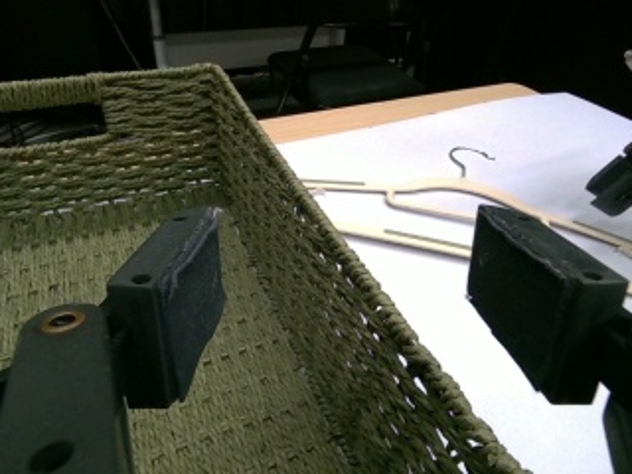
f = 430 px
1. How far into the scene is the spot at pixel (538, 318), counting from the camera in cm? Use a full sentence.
In camera coordinates, the spot at pixel (538, 318) has a depth of 8.2 cm.
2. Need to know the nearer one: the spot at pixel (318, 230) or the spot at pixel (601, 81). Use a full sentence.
For the spot at pixel (318, 230) versus the spot at pixel (601, 81), closer to the camera is the spot at pixel (318, 230).
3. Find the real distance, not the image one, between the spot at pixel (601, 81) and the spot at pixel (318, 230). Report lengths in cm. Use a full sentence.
Between the spot at pixel (601, 81) and the spot at pixel (318, 230), the distance is 141.7 cm.
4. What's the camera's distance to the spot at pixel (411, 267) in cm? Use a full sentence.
Measured from the camera, the spot at pixel (411, 267) is 35.8 cm away.
